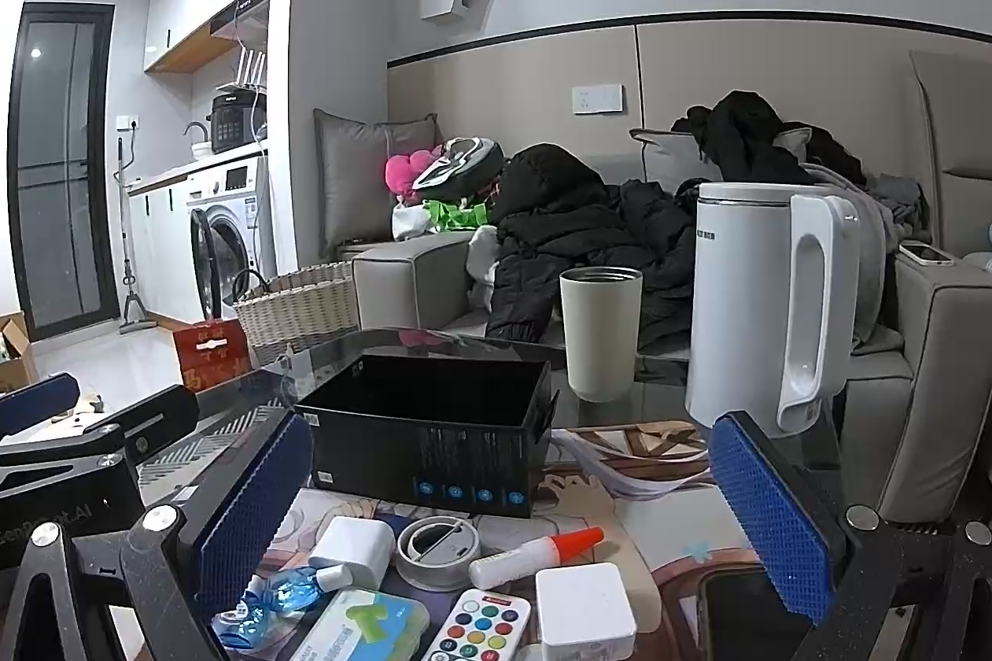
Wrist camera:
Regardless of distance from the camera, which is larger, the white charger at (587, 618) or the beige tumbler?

the beige tumbler

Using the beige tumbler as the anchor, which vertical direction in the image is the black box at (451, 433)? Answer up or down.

down

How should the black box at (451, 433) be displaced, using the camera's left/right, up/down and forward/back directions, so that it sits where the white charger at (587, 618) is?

right 7.5 cm, then down 6.3 cm, then back 11.0 cm

